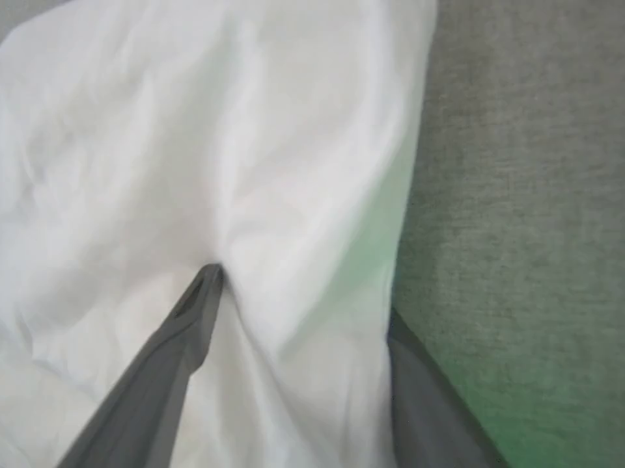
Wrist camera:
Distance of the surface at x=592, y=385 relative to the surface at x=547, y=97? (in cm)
6.3 centimeters.
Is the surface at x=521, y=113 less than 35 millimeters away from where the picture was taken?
No.
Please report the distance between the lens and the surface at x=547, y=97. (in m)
0.075 meters.
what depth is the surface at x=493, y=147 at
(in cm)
7.8 centimeters.
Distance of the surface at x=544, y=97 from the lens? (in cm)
7.5 centimeters.
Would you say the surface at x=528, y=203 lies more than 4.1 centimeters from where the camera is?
Yes.
